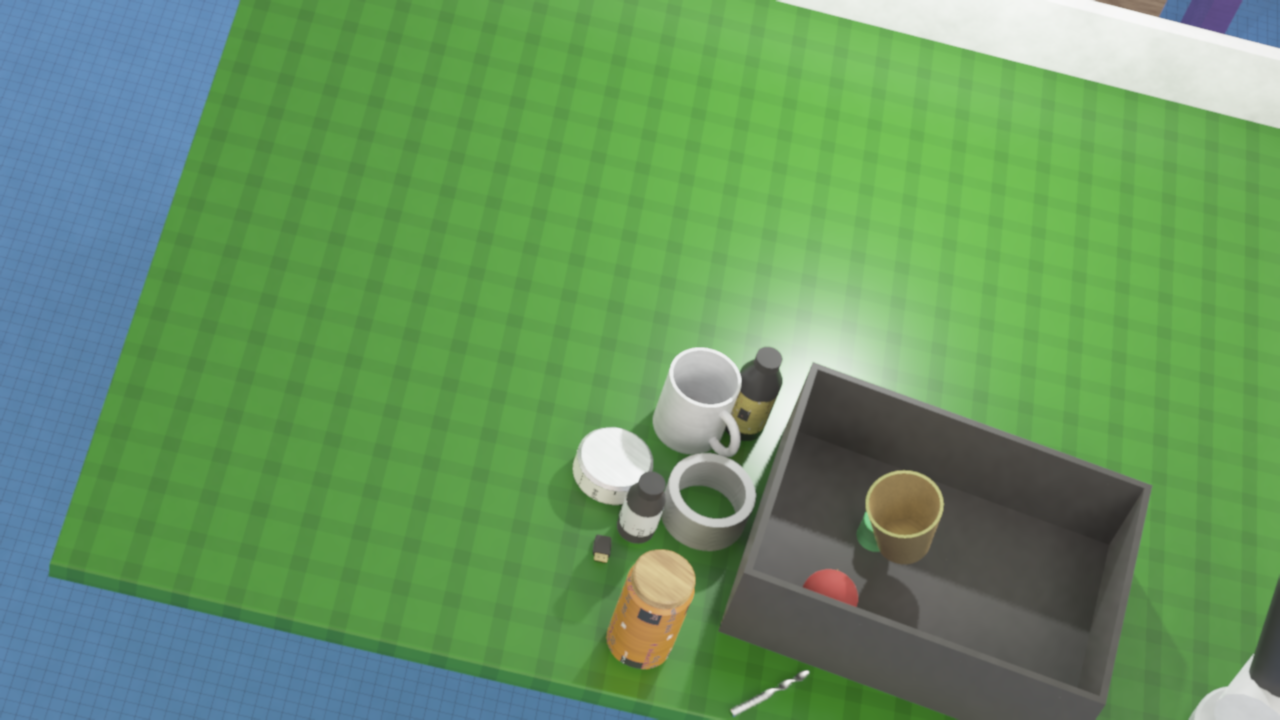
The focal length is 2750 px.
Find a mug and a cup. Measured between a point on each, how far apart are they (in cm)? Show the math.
Mug: at (698, 403), depth ≈ 301.9 cm
Cup: at (904, 515), depth ≈ 303.1 cm
Gap across the image ≈ 25.9 cm
Depth gap = 303.1 − 301.9 = 1.2 cm
Total distance = √(gap across the image² + depth gap²) = √(25.9² + 1.2²) = 25.9 cm
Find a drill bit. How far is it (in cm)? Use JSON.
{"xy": [766, 694], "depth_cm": 291.3}
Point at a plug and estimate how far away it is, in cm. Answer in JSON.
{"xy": [602, 548], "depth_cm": 298.2}
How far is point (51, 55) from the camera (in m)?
4.223
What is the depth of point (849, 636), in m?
2.897
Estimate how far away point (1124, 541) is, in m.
3.044
